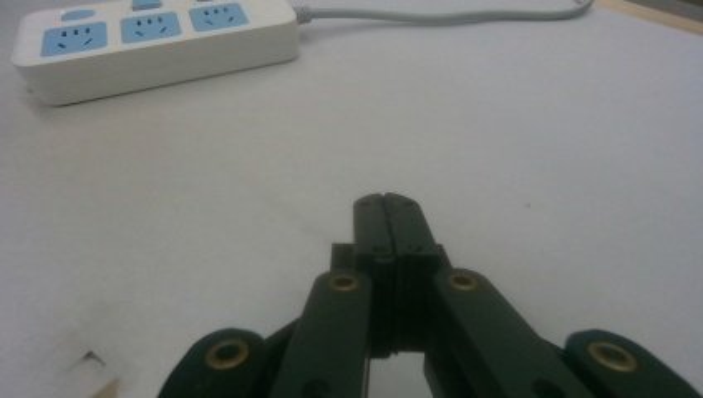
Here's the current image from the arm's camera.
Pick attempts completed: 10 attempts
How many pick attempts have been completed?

10 attempts

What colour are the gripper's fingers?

The gripper's fingers are black.

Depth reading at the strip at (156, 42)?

0.216 m

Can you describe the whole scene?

A closed black gripper points forward over a pale, mostly empty surface. A white power strip with blue socket panels sits at the upper left, and its grey cable runs off to the right. There are a few small marks on the surface near the lower left.

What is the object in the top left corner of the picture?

A power strip

